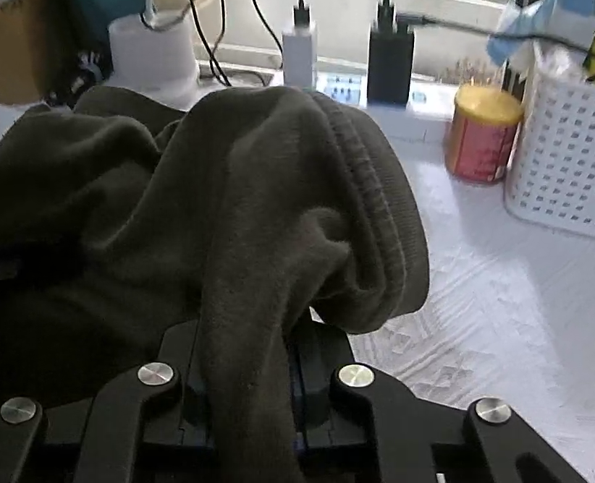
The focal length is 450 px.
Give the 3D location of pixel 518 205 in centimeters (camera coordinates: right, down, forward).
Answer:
(16.3, -2.1, 29.7)

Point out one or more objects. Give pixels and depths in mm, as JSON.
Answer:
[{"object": "white perforated plastic basket", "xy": [575, 169], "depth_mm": 257}, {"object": "ribbed hem", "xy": [371, 204], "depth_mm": 104}]

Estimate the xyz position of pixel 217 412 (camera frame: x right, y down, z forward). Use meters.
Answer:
(-0.014, 0.031, 0.075)

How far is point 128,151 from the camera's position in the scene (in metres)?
0.141

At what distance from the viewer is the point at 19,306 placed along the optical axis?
117mm

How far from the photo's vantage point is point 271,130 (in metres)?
0.108

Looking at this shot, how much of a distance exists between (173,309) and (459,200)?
26.0 cm

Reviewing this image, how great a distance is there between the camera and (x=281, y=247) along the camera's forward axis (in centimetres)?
9.5

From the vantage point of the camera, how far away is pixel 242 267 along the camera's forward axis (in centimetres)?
9.4

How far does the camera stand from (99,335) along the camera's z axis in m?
0.119

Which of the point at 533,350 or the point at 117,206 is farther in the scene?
the point at 533,350

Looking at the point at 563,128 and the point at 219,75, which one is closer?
the point at 563,128

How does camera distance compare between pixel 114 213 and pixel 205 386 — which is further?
pixel 114 213

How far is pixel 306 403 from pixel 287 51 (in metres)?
0.349

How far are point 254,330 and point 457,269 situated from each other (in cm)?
21.9

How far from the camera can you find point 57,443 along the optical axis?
0.063 metres

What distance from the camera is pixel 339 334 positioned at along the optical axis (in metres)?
0.098

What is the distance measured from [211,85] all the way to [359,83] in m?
0.162
